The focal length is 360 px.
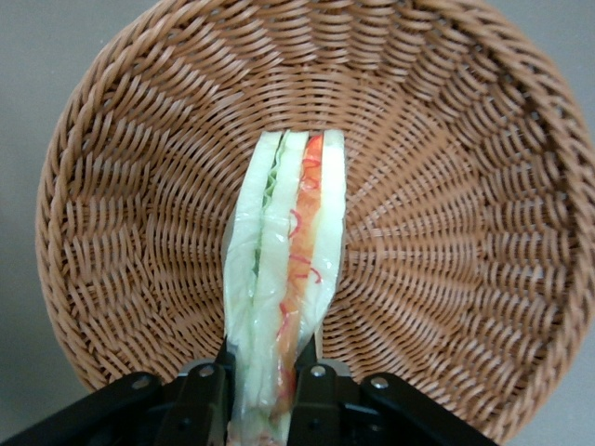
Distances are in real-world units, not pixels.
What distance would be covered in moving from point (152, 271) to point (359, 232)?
0.136 meters

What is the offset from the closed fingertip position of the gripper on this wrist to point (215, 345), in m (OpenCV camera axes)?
(-0.044, 0.025, 0.075)

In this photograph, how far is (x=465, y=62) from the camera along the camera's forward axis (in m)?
0.180

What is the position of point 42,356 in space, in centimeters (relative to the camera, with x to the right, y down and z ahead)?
(-18.6, 9.3, 25.9)

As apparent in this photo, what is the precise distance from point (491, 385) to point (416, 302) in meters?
0.061

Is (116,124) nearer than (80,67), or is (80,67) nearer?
(116,124)

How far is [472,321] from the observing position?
0.750 ft

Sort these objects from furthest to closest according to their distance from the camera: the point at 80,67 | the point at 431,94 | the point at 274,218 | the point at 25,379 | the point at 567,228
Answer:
the point at 25,379 → the point at 80,67 → the point at 431,94 → the point at 567,228 → the point at 274,218

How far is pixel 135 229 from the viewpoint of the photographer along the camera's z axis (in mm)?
228

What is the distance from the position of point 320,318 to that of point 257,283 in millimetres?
28

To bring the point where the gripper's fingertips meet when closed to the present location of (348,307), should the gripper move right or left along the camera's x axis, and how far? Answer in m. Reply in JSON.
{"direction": "right", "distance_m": 0.043}

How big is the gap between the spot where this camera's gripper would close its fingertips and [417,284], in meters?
0.107

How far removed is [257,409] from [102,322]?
130 millimetres

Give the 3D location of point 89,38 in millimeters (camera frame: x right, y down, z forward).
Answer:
(-130, -117, 222)

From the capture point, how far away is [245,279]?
143 millimetres

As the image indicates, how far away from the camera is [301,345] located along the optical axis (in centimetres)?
13.6

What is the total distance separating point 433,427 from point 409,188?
0.496ft

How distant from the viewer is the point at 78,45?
0.223m

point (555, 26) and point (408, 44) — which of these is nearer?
point (408, 44)

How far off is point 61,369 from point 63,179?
0.516 ft

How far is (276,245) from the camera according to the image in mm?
147

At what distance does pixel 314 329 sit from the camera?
0.140 metres

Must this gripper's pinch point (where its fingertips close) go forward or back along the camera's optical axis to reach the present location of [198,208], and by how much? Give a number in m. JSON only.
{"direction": "forward", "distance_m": 0.063}

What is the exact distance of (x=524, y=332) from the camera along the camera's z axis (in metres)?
0.202

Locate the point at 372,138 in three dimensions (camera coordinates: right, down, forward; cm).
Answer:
(4.3, -5.3, 21.5)

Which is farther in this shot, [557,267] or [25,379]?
[25,379]

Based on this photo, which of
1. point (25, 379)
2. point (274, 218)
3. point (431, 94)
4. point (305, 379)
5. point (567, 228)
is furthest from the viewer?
point (25, 379)
